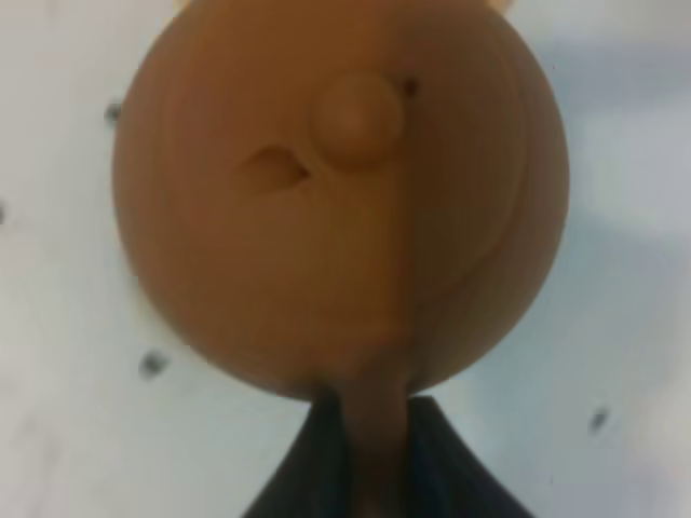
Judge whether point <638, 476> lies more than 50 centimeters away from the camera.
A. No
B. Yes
A
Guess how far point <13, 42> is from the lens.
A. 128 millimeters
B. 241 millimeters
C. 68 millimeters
B
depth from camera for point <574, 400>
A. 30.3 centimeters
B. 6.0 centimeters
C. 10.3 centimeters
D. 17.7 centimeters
A
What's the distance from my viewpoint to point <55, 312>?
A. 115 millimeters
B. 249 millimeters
B
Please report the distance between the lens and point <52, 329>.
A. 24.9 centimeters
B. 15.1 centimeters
A
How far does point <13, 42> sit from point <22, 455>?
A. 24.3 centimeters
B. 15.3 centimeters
B
